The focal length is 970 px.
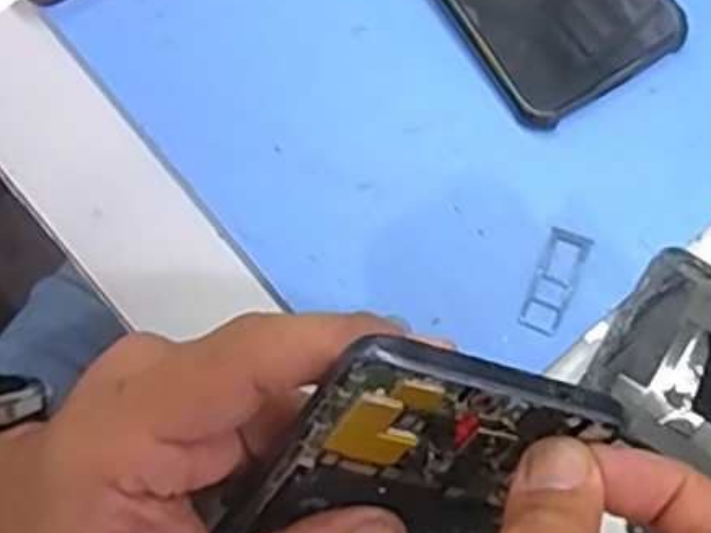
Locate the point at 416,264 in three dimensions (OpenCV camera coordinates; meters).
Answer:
(0.024, -0.001, 0.360)

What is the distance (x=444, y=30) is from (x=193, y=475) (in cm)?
20.7

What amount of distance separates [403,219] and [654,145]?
101 mm

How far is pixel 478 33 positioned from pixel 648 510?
20.5 cm

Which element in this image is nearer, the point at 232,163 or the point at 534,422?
the point at 534,422

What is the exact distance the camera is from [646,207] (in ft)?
1.18

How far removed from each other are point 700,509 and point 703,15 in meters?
0.22

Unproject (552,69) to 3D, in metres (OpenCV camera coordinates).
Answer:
(0.076, -0.076, 0.365)

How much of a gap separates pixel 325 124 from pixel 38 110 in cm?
70.8

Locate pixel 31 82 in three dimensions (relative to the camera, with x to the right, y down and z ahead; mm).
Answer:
(-311, -182, 984)

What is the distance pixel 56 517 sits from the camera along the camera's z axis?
9.33 inches

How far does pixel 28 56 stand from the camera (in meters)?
0.97

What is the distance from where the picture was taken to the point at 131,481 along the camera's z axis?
23.4 centimetres

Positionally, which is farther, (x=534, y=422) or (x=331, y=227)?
(x=331, y=227)

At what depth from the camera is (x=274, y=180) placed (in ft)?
1.21

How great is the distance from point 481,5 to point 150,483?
222 mm

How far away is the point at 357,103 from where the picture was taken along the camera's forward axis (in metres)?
0.37

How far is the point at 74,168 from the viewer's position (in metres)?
1.04

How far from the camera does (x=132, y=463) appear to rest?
0.23 m

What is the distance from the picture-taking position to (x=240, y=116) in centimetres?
37.6
